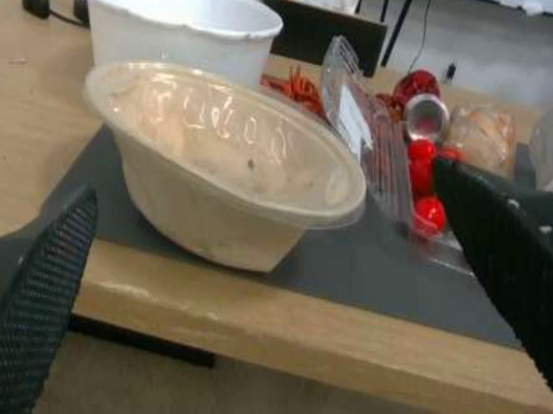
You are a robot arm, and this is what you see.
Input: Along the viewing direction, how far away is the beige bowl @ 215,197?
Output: I'd say 21.1 centimeters.
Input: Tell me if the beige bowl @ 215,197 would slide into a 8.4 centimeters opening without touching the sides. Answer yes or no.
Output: No.
